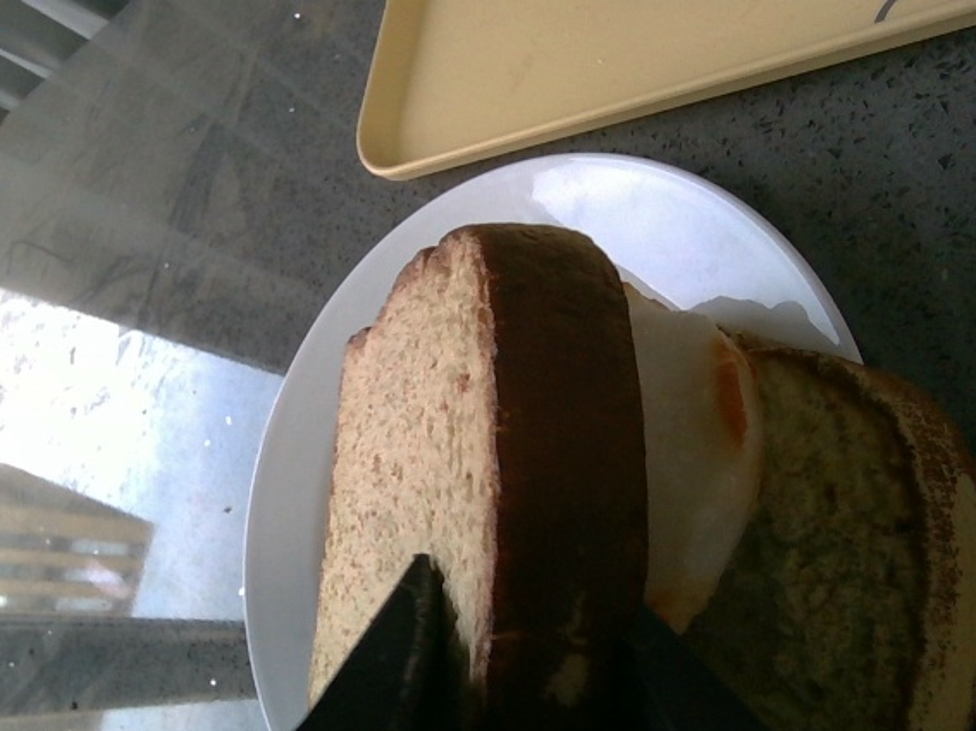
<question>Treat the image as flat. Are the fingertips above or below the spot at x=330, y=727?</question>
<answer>Above.</answer>
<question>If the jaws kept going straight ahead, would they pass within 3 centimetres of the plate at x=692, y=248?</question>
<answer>No.</answer>
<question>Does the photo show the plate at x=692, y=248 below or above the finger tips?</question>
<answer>Above.</answer>
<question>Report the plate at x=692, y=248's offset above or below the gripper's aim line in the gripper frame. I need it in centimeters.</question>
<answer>Up: 2.5 centimetres.</answer>
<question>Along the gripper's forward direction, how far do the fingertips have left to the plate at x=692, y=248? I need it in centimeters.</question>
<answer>8.1 centimetres.</answer>
